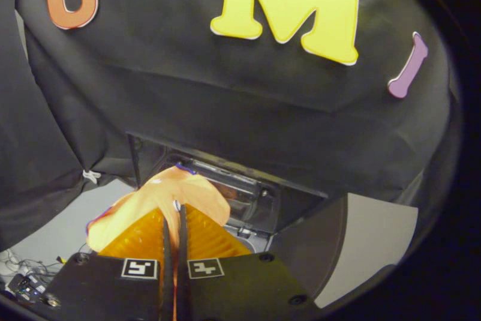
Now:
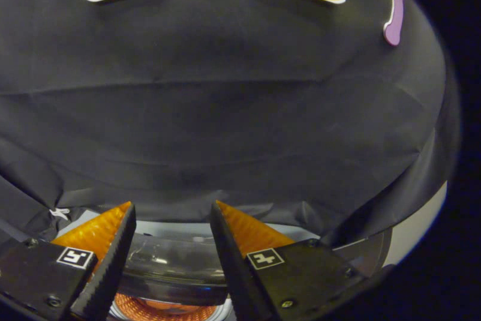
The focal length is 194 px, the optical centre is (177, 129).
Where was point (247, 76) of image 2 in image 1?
[283, 98]
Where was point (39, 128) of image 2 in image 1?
[121, 97]
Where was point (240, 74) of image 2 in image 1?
[279, 95]
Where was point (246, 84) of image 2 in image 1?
[281, 102]
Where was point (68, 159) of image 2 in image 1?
[129, 128]
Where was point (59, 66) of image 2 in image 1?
[170, 60]
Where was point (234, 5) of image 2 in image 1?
[288, 58]
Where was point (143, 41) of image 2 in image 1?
[233, 64]
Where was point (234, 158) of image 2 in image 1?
[259, 152]
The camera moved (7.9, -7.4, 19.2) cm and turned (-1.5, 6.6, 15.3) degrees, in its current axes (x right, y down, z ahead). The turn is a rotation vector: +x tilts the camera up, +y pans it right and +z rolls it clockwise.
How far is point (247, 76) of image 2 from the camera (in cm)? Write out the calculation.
Same point in image 1: (283, 98)
Lens distortion: too large to triangulate
Depth by eye ≈ 26.8 cm
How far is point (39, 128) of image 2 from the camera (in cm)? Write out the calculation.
Same point in image 1: (121, 97)
Lens distortion: too large to triangulate
Depth by eye ≈ 42.6 cm
